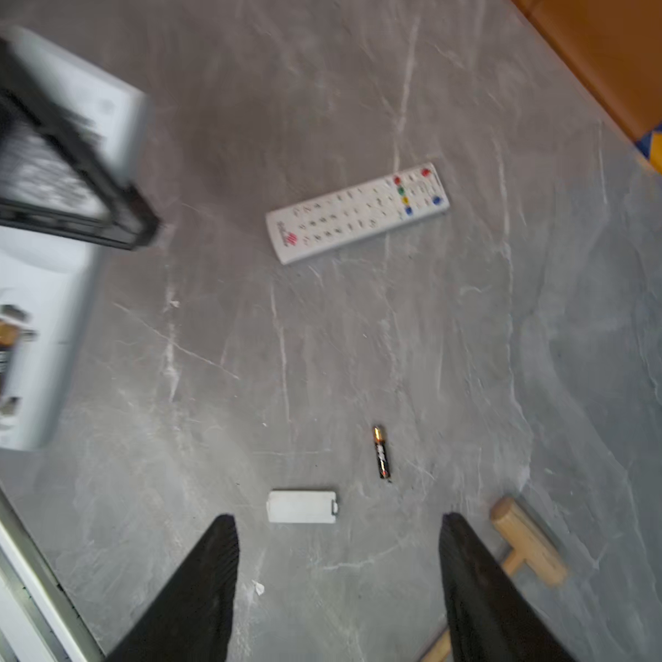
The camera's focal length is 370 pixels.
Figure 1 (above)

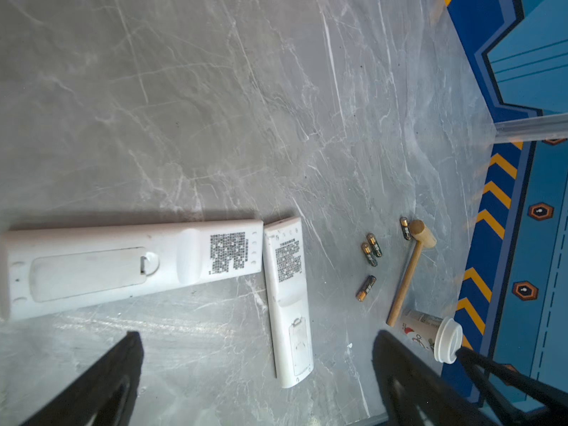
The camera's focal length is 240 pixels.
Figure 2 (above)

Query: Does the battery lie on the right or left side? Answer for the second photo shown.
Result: Right.
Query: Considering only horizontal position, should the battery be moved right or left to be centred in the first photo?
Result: Right.
